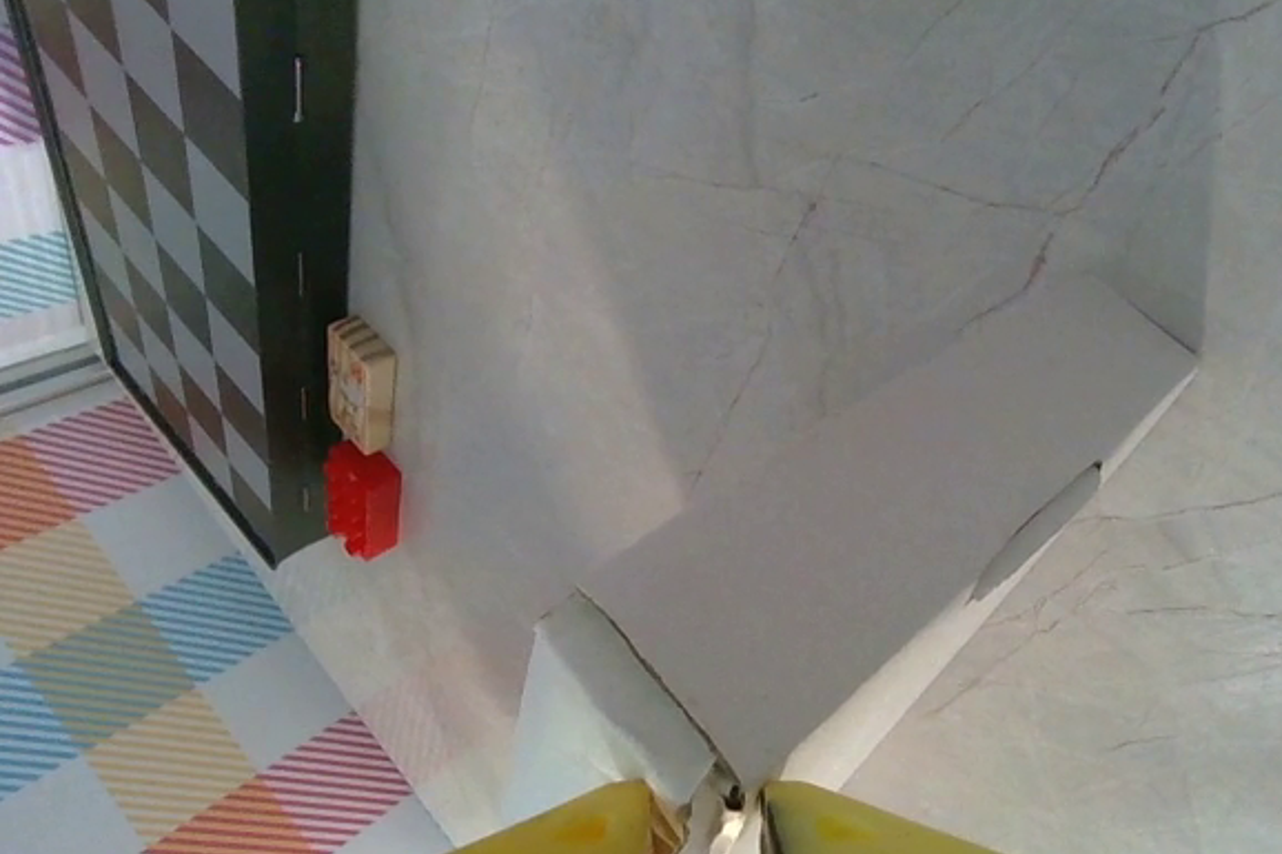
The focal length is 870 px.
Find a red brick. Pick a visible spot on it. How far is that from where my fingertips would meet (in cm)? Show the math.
Where the fingertips would meet: at (713, 826), depth ≈ 9.3 cm
Red brick: at (360, 502), depth ≈ 41.9 cm
Forward = object depth − fingertip depth = 41.9 − 9.3 = 32.6 cm
Right of the fingertips ≈ -16.5 cm
Down from the fingertips ≈ -3.3 cm
Total distance = √(forward² + right² + down²) = √(32.6² + (-16.5)² + (-3.3)²) = 36.7 cm
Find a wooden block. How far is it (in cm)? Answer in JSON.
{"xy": [360, 387], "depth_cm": 37.3}
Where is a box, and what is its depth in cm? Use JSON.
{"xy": [888, 520], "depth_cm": 11.1}
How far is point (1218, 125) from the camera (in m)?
0.14
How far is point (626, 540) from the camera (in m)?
0.32
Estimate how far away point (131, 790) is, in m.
0.66
